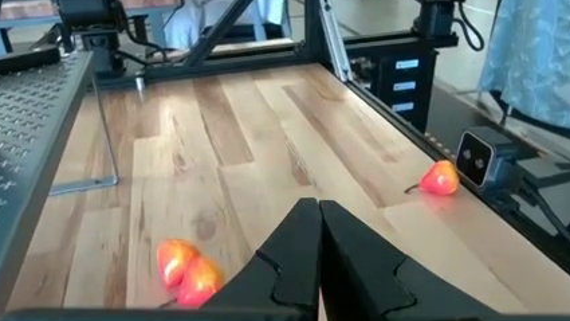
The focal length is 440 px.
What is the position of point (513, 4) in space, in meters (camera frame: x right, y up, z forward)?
(1.329, 0.908, 2.517)

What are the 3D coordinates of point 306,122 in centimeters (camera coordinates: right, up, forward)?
(2.8, 5.0, 57.3)

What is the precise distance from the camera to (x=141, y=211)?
0.410 meters

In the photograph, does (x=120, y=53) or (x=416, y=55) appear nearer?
(x=120, y=53)

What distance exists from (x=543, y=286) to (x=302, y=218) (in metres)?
0.296

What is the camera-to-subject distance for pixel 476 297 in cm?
30.9

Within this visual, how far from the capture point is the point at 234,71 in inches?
30.06

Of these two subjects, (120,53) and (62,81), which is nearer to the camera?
(62,81)

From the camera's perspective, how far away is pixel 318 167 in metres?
0.473

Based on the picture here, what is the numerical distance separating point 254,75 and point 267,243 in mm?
689

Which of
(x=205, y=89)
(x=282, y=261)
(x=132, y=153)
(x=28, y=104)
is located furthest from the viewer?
(x=205, y=89)

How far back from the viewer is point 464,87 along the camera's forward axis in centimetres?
322.1

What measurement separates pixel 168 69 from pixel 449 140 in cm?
209.7

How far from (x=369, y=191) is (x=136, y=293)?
0.759ft

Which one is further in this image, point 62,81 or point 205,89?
point 205,89

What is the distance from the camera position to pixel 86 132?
56.7cm

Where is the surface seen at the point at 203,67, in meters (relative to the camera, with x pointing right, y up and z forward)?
(-0.142, 0.160, 0.745)

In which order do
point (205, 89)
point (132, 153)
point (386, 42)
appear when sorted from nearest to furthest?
1. point (132, 153)
2. point (205, 89)
3. point (386, 42)

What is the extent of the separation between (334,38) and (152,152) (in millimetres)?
382

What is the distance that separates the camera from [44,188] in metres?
0.207

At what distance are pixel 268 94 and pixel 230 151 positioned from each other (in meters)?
0.185

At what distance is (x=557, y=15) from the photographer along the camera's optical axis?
2227 millimetres

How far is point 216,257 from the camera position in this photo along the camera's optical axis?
13.90 inches
